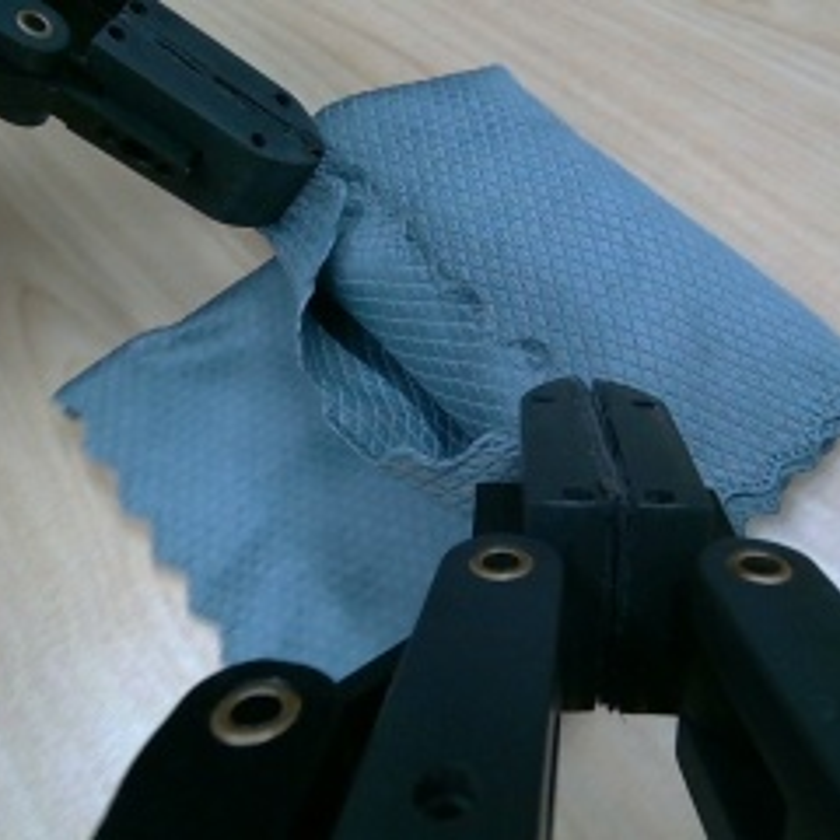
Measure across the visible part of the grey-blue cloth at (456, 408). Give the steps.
True size ≈ 12.4 cm
Endpoints: (227, 657), (652, 197)
Size in the image = √((652 − 227)² + (657 − 197)²) = 626 px
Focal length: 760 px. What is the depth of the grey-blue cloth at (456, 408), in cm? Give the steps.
Depth = focal length × true size / size in the image = 760 × 12.4 / 626 = 15.1 cm
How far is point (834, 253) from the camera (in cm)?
18.2
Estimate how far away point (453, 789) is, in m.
0.050
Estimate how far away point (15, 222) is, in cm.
20.7
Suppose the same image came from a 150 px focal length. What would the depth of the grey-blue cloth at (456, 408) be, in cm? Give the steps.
Depth = focal length × true size / size in the image = 150 × 12.4 / 626 = 3.0 cm
